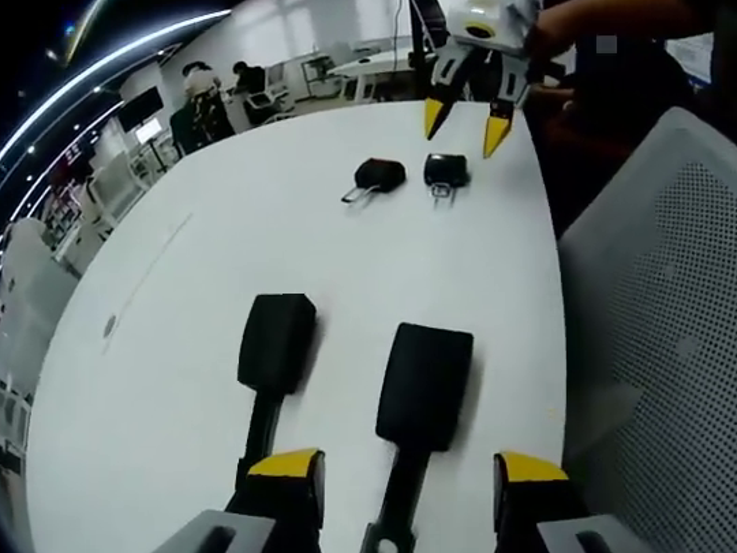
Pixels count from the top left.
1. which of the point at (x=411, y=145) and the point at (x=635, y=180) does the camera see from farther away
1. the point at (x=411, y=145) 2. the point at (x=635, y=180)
1
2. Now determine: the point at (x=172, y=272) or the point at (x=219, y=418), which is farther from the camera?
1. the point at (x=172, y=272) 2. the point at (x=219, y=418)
1
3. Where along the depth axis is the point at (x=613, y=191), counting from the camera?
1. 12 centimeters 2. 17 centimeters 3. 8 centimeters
2
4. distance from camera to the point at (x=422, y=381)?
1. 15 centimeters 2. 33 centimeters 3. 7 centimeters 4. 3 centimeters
1
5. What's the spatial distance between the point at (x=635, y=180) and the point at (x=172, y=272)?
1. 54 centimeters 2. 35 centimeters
1
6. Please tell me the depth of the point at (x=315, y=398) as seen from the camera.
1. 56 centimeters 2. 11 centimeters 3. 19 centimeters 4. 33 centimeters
3
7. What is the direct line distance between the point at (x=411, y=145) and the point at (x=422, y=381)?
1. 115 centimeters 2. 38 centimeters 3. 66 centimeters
2
